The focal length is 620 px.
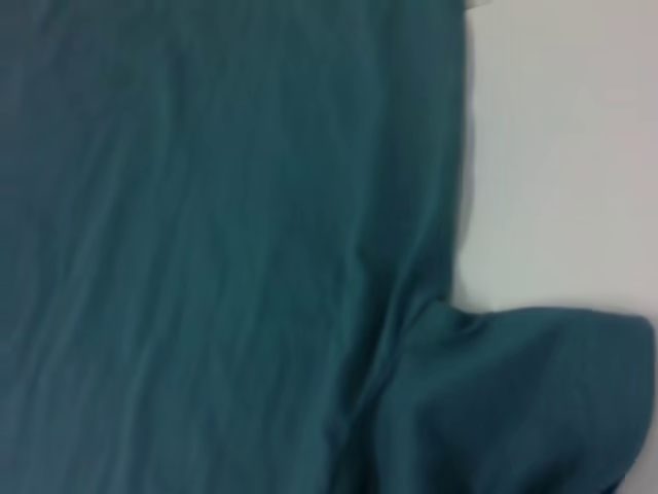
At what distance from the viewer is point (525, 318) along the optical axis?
231 mm

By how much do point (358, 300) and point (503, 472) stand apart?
0.292 feet

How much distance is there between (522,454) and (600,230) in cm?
8.7

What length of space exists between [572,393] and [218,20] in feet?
1.121

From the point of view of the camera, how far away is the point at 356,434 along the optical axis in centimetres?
23.6

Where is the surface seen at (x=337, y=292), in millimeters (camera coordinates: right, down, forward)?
(1, 19, 270)

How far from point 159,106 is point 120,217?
8.6 cm

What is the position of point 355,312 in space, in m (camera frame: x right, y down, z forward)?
(0.008, 0.026, 0.261)

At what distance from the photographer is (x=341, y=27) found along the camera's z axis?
1.184ft

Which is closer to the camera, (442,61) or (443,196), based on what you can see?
(443,196)

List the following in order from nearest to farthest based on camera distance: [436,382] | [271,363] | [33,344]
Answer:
[436,382]
[271,363]
[33,344]

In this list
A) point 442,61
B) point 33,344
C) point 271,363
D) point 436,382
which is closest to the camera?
point 436,382

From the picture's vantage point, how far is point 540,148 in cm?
26.1

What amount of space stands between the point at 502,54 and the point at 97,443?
0.265 metres

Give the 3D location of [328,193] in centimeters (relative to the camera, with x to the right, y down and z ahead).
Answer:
(-0.3, -2.7, 30.2)

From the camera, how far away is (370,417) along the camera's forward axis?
9.33 inches

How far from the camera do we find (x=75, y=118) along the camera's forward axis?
1.509ft

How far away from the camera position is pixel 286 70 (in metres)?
0.367

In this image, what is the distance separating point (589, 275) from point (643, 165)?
0.160ft

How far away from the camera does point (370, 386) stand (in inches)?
9.55

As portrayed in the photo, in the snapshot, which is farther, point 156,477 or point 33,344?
point 33,344

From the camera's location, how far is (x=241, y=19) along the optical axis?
1.370ft

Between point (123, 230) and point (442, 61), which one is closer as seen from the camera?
point (442, 61)
